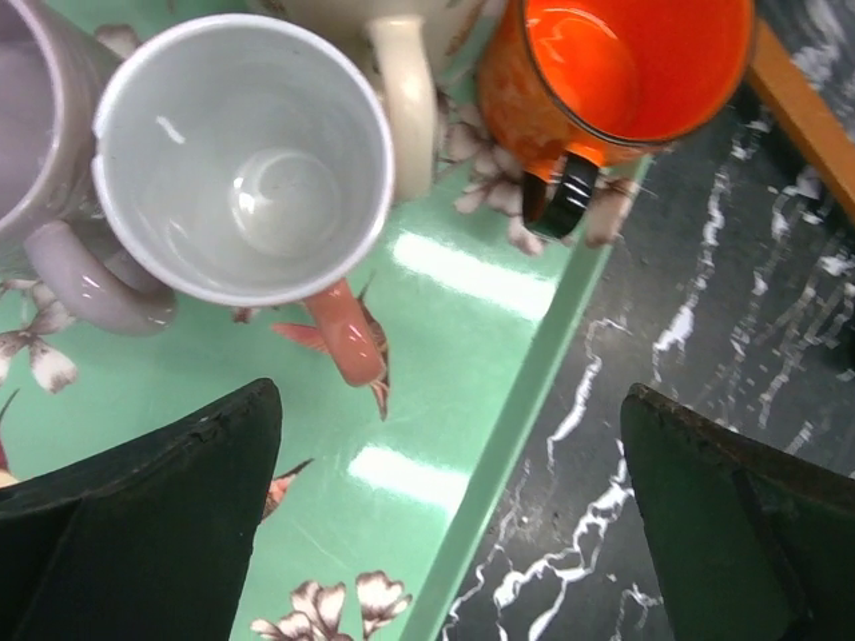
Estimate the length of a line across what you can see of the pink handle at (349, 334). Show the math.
Real span ≈ 1.6 cm
Endpoints: (325, 346), (368, 326)
Span in pixels = sqrt((368 - 325)^2 + (346 - 326)^2) = 47 px
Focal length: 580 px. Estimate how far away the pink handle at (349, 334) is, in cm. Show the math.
Depth = focal length * real span / span in pixels = 580 * 1.6 / 47 = 19.7 cm
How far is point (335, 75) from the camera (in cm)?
16.6
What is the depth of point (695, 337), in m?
0.306
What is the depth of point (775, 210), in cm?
30.7
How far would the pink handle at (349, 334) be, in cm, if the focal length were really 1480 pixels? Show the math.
Depth = focal length * real span / span in pixels = 1480 * 1.6 / 47 = 50.4 cm
